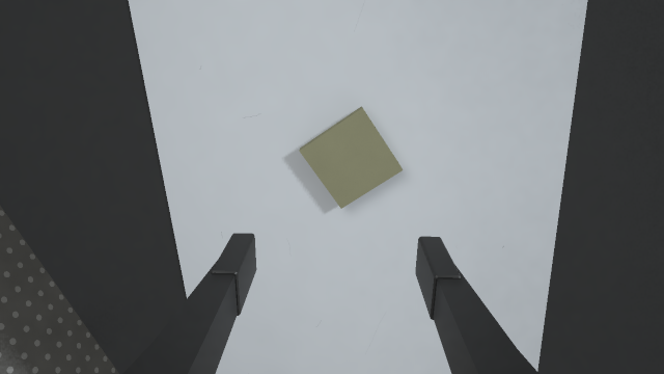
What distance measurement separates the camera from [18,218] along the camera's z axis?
0.322 meters

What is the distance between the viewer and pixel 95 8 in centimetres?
27.1

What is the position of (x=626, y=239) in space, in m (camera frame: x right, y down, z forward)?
(0.223, 0.040, 0.317)

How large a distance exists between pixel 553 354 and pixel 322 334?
197 millimetres

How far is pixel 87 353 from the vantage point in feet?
2.122

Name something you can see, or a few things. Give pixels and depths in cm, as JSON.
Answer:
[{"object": "tile", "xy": [351, 158], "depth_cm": 29.0}]

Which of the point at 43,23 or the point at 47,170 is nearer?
the point at 43,23

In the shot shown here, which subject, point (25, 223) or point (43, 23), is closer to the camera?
point (43, 23)

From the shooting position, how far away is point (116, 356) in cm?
36.4

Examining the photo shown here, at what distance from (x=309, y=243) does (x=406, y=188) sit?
0.278ft

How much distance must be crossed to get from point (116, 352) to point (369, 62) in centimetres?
32.1

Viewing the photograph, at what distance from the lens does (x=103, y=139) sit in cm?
30.0

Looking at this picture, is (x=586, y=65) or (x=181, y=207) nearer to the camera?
(x=586, y=65)

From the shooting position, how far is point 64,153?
0.304m

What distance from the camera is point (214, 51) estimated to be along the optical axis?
277 millimetres

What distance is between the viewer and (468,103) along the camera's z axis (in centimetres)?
28.4

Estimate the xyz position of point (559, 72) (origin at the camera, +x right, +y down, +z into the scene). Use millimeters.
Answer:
(151, -76, 276)

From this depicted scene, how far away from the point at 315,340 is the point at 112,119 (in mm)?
233
